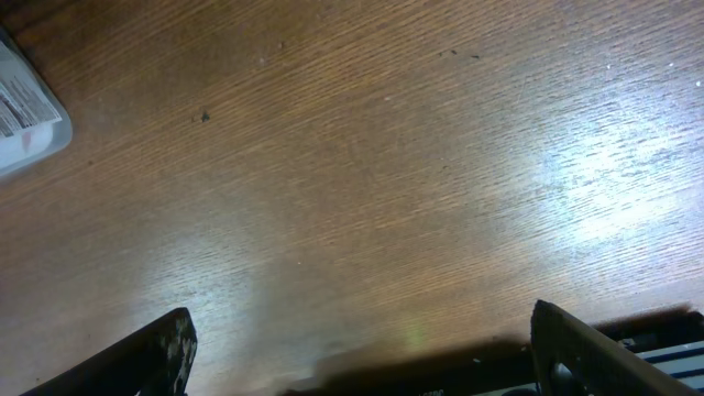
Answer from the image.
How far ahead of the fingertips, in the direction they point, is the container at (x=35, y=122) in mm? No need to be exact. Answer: 113
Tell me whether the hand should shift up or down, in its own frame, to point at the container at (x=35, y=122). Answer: up
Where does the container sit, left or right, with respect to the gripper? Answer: left
